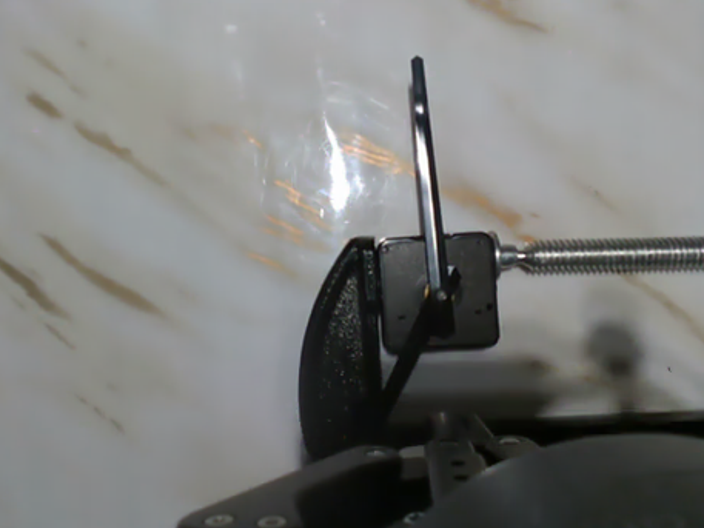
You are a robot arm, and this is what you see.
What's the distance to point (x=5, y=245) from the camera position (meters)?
About 0.356 meters.

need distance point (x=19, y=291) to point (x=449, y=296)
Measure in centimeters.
Somewhere around 21.9 centimeters.

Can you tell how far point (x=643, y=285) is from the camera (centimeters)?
That's 35.7 centimeters.

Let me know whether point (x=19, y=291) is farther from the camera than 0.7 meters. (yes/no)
no

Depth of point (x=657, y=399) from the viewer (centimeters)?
I'd say 35.8 centimeters.

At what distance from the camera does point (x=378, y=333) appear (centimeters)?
Somewhere near 34.6 centimeters.

